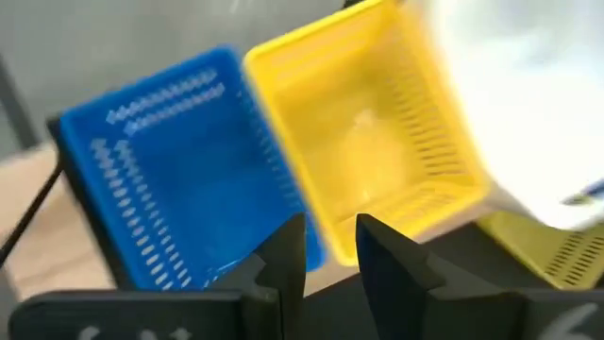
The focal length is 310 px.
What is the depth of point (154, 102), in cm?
24.0
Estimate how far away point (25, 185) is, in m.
0.375
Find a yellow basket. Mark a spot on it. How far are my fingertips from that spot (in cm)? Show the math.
Where the fingertips would meet: at (333, 225), depth ≈ 11.0 cm
Yellow basket: at (363, 118), depth ≈ 27.2 cm
Forward = object depth − fingertip depth = 27.2 − 11.0 = 16.2 cm
Right of the fingertips ≈ 4.2 cm
Down from the fingertips ≈ -6.6 cm
Distance = √(forward² + right² + down²) = √(16.2² + 4.2² + (-6.6)²) = 18.0 cm
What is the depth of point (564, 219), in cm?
19.3
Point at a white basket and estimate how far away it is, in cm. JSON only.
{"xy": [521, 46], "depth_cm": 27.0}
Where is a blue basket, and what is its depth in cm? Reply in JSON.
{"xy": [173, 147], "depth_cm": 26.2}
